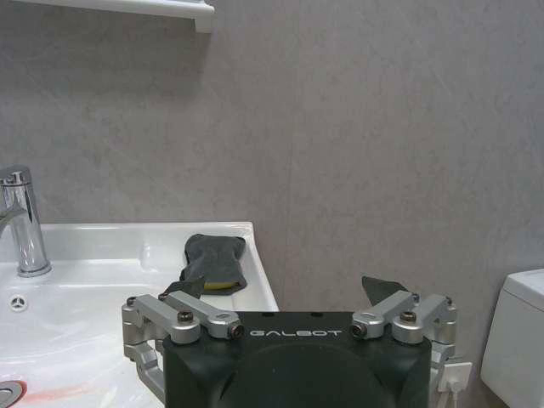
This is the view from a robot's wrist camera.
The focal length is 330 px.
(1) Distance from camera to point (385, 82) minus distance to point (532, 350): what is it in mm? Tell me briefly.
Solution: That's about -99 mm.
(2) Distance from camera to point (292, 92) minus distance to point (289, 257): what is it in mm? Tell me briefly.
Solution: That's about -106 mm.
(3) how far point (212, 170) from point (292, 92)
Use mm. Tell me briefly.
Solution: roughly 217 mm
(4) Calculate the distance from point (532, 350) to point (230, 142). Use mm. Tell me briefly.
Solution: About 823 mm apart.
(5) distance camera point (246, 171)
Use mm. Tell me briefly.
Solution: I'd say 665 mm.
